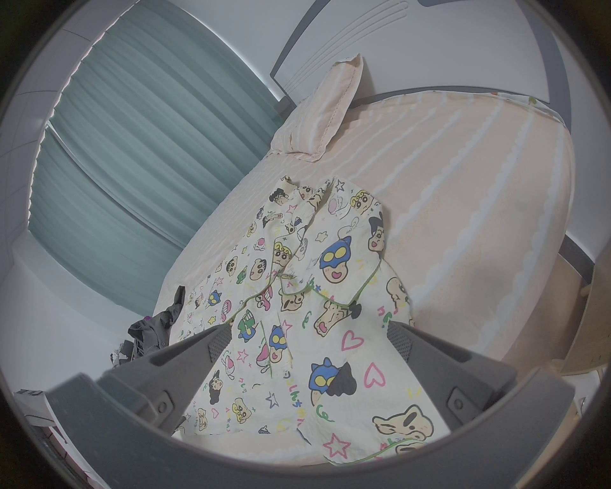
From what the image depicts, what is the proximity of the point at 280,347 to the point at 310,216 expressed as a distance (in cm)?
22.0

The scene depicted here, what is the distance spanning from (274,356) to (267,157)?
112.5cm

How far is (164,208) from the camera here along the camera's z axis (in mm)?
1286

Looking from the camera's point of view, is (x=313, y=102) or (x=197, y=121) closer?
(x=313, y=102)

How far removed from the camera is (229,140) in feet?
4.122

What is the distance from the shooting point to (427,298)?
0.440 ft

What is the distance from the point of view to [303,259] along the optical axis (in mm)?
268

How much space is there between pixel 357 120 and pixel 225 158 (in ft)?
4.272

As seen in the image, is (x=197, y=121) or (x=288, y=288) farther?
(x=197, y=121)

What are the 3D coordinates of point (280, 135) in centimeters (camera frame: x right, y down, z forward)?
(-13.4, -59.7, 79.7)

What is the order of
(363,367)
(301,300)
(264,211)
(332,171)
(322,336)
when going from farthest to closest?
(264,211), (332,171), (301,300), (322,336), (363,367)

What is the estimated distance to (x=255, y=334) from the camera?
0.238 meters

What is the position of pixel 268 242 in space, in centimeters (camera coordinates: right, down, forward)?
(-7.9, -0.5, 34.4)

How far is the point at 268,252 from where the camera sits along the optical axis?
331 millimetres

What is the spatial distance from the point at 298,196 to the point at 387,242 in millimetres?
232

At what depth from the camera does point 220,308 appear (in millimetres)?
342

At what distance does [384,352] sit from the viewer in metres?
0.121

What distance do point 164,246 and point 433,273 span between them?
211.0 cm

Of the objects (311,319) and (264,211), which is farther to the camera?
(264,211)

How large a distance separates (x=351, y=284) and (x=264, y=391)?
174 millimetres

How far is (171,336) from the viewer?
0.479 metres

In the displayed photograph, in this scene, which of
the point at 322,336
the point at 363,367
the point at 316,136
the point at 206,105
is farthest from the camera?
the point at 206,105

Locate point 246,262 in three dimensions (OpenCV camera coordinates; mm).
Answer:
(-139, 41, 378)
